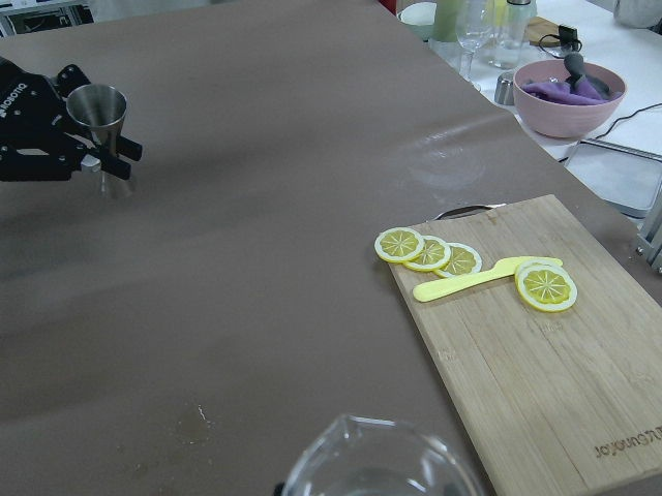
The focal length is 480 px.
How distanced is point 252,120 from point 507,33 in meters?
0.672

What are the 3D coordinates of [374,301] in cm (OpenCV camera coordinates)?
(4.8, 6.1, 53.2)

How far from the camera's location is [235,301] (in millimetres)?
545

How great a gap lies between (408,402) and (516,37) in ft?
3.291

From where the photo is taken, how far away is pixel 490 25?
42.88 inches

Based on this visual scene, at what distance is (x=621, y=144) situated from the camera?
89.1 centimetres

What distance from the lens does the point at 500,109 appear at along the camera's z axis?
0.804m

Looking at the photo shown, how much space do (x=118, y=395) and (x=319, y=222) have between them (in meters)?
0.310

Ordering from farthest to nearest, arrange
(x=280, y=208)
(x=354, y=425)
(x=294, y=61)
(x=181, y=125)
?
(x=294, y=61), (x=181, y=125), (x=280, y=208), (x=354, y=425)

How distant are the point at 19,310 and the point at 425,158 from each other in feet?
1.880

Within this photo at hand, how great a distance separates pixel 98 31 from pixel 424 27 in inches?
32.67

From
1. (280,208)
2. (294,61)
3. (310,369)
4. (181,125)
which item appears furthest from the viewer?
(294,61)

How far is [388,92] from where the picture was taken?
0.885 m

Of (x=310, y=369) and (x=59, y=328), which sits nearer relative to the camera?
(x=310, y=369)

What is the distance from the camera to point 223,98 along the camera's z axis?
0.910m

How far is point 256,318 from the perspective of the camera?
1.725 ft

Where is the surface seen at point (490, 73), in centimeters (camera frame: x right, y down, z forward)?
(37.8, -41.2, 113.9)

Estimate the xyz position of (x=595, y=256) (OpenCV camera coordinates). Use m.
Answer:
(0.294, 0.012, 0.534)

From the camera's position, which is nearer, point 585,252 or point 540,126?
point 585,252

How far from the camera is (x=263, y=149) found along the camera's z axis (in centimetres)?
77.2

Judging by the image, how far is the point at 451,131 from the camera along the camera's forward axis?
773 mm

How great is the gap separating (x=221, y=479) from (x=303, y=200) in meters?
0.377

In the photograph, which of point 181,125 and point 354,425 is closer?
point 354,425
